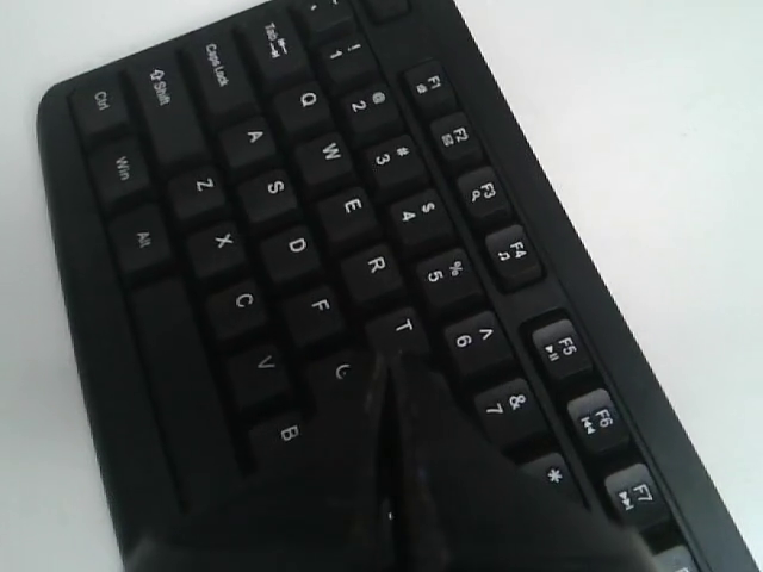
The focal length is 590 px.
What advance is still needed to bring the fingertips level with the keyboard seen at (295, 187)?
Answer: Estimated 6.9 cm.
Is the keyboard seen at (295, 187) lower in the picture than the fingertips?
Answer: No.
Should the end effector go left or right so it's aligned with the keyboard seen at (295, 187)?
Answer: Pretty sure it's left.
